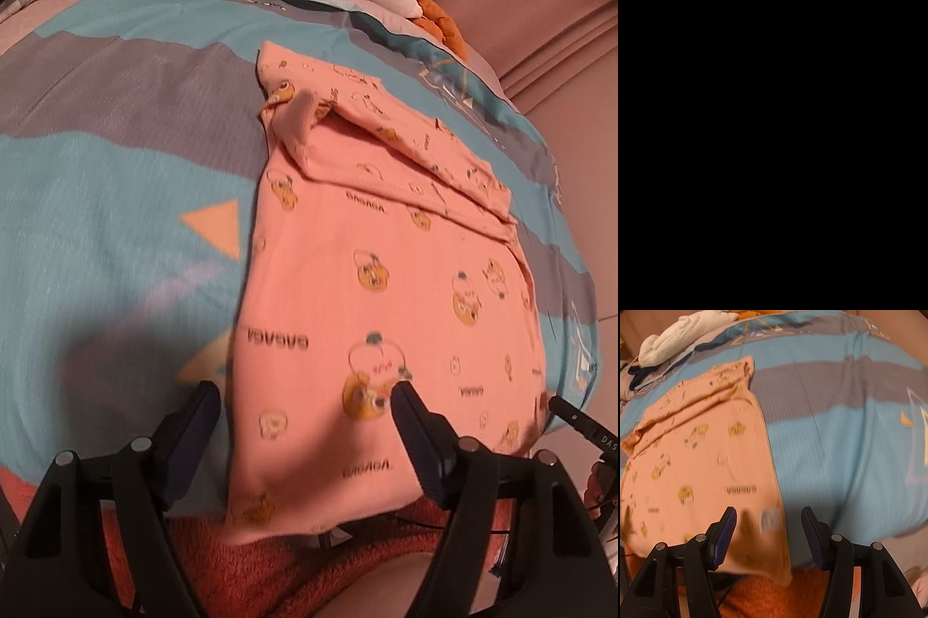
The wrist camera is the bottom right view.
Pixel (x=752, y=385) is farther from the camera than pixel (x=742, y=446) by 2.4 inches.
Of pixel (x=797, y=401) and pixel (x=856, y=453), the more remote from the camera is pixel (x=797, y=401).
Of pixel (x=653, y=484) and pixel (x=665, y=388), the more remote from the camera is pixel (x=665, y=388).
